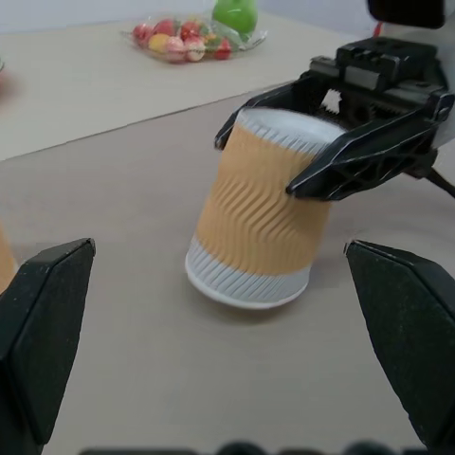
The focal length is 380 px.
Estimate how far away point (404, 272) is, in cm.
7.7
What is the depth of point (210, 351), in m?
0.194
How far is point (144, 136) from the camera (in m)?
0.369
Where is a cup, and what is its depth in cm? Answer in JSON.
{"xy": [258, 236], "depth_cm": 18.7}
